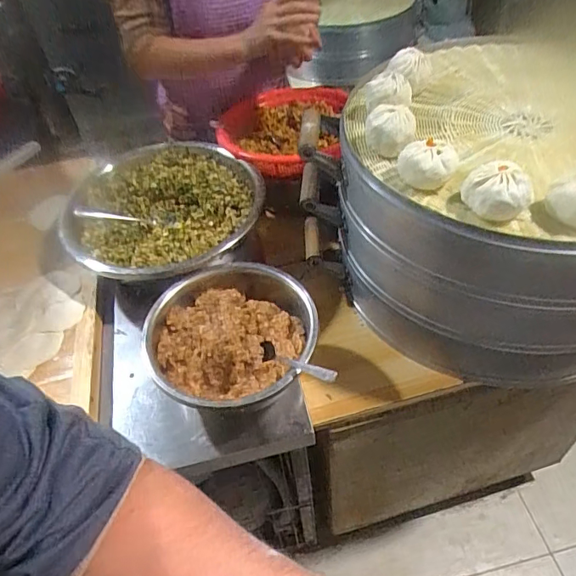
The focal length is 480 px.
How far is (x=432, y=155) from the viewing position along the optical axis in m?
0.612

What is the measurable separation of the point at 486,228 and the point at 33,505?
1.756 ft

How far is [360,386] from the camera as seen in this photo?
78.7 centimetres

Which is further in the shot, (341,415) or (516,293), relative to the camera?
(341,415)

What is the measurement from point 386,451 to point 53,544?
0.693 m

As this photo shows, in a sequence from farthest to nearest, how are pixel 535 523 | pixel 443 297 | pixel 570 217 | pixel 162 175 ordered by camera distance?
pixel 535 523, pixel 162 175, pixel 443 297, pixel 570 217

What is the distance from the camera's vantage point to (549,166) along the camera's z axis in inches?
26.52

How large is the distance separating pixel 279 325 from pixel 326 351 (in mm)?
144

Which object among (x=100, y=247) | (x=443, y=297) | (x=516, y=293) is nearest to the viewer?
(x=516, y=293)

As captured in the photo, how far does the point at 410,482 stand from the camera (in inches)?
41.82

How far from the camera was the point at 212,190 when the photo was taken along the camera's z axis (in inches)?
35.29

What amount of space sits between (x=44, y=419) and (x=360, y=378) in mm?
558

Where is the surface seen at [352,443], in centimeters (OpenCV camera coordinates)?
(11.0, 26.5, 82.5)

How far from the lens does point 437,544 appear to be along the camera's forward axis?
128.4 centimetres

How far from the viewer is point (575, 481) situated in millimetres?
1371

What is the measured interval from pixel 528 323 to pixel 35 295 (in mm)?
787

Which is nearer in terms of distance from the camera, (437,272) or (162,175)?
(437,272)

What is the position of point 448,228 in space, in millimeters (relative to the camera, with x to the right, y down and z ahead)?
(206, -76, 618)

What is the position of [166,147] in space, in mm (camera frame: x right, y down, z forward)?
(-248, -286, 981)

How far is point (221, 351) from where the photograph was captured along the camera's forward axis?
0.699m

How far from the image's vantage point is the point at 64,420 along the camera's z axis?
1.065 ft

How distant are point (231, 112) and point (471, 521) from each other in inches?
47.86

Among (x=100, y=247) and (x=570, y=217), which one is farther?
(x=100, y=247)
